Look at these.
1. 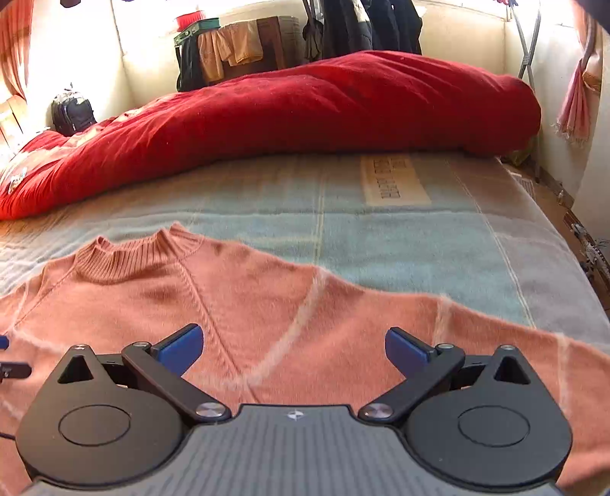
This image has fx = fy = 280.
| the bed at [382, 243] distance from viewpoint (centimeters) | 26.1 |
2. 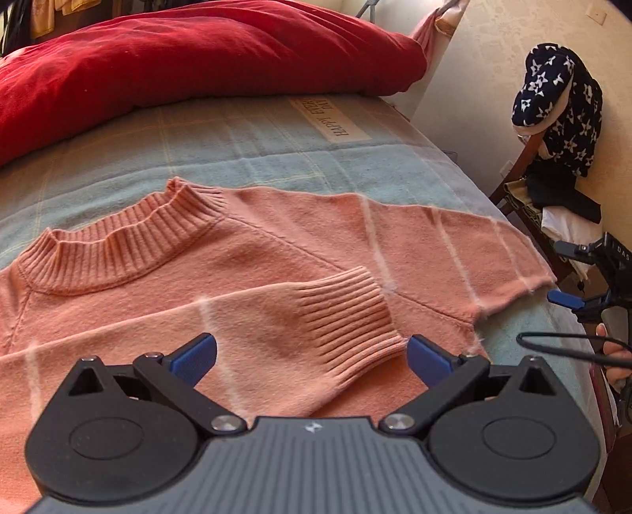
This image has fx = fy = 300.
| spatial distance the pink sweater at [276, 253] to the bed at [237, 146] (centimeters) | 17.1 |
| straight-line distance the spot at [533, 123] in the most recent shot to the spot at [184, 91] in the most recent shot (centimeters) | 91.9 |
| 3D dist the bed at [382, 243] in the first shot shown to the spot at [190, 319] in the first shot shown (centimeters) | 18.3 |
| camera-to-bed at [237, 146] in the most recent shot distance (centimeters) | 31.7 |
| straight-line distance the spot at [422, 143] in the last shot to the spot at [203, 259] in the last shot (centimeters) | 44.5 |
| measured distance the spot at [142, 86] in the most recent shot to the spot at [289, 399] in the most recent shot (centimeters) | 39.2 |
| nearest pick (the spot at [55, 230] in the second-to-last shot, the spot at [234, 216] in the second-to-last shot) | spot at [234, 216] in the second-to-last shot |
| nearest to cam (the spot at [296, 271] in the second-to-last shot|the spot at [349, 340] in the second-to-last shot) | spot at [349, 340] in the second-to-last shot |
